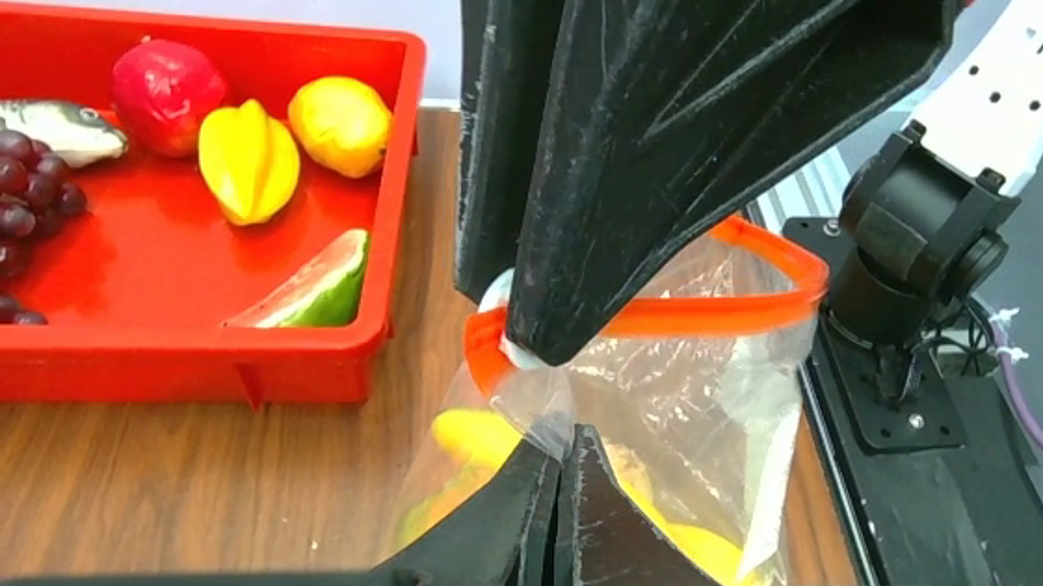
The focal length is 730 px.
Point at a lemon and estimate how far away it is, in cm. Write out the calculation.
Position in the image: (343, 123)
Edges: (324, 166), (353, 79)
Apparent span = sqrt((353 - 324)^2 + (166 - 79)^2) = 92 px
True span ≈ 6.5 cm
Depth = focal length * true span / apparent span = 730 * 6.5 / 92 = 51.6 cm
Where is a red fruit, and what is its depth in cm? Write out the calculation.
Position in the image: (164, 80)
Edges: (136, 140), (190, 45)
Apparent span = sqrt((190 - 136)^2 + (140 - 45)^2) = 109 px
True span ≈ 7.3 cm
Depth = focal length * true span / apparent span = 730 * 7.3 / 109 = 48.9 cm
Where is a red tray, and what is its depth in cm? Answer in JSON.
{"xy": [186, 354], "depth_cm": 33.9}
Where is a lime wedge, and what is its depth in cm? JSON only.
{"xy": [307, 285], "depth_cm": 41.7}
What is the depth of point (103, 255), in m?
0.45
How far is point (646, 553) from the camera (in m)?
0.08
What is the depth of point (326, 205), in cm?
50.7
